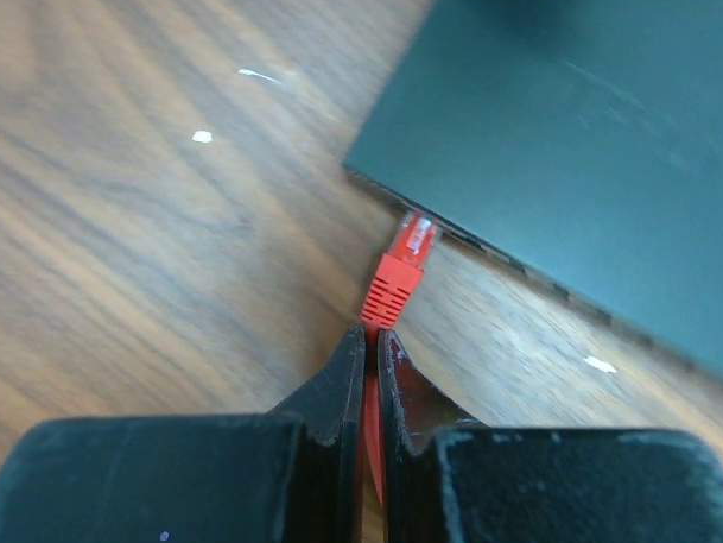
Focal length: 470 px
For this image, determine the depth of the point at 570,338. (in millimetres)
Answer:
150 mm
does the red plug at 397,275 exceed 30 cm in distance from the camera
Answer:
no
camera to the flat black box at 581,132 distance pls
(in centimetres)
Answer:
14.2 cm
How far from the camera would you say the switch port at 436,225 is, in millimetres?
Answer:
146 mm
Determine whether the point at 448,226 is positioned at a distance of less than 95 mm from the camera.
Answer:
no
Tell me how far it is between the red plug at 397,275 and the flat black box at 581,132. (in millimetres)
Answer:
72 mm
